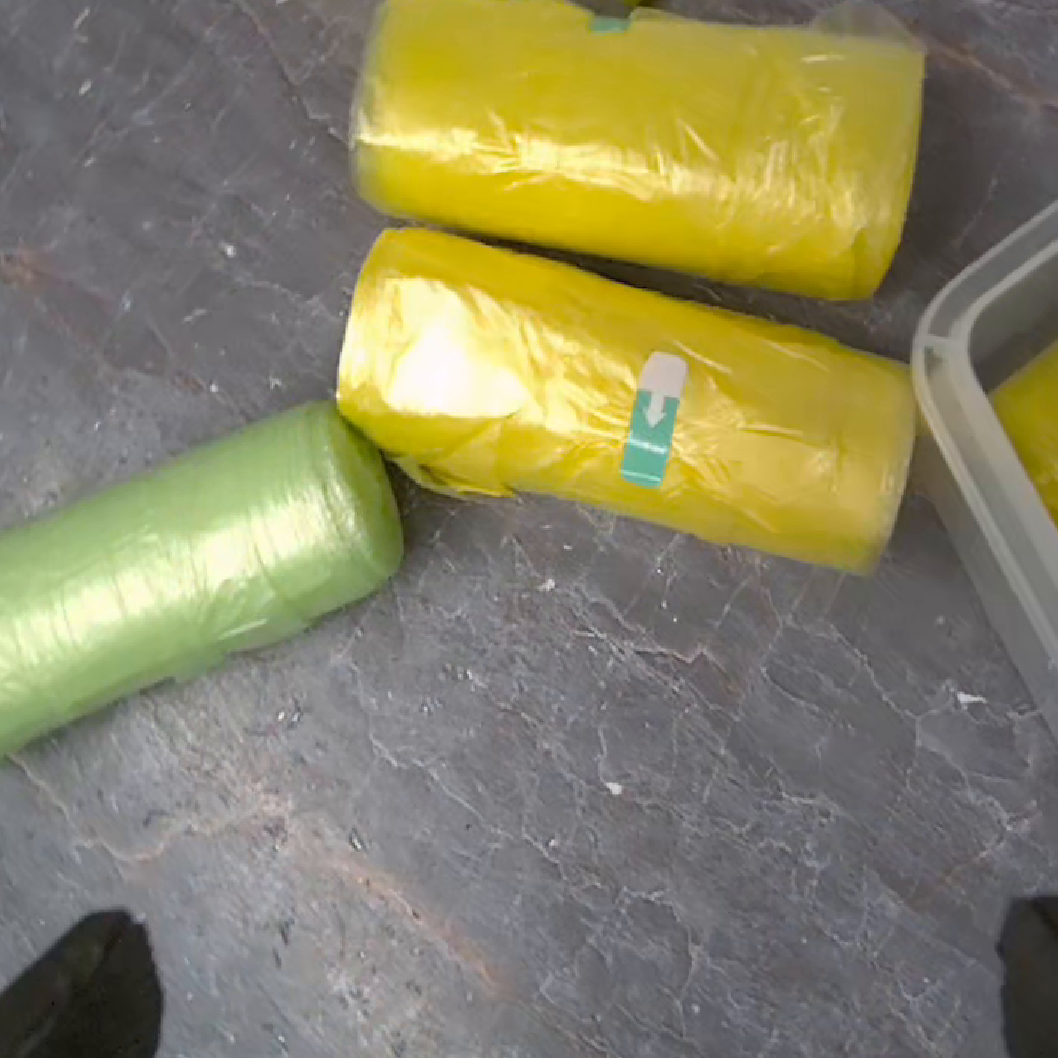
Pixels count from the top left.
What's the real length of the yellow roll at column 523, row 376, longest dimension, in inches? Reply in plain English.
A ruler laid along the yellow roll at column 523, row 376 would read about 5.3 in.

